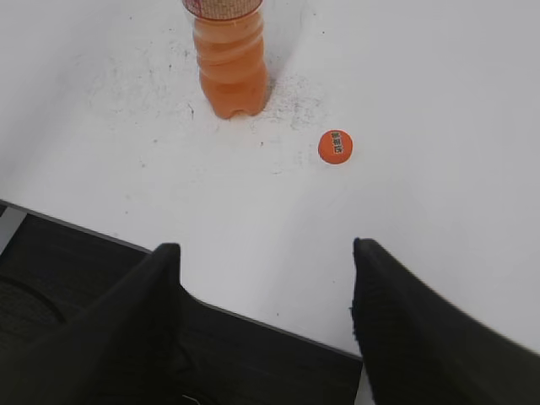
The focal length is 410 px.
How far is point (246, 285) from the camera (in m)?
0.306
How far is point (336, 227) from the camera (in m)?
0.328
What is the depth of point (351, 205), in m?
0.337
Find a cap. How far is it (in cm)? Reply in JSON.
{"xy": [335, 145], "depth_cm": 35.0}
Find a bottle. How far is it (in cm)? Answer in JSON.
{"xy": [229, 59], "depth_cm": 31.1}
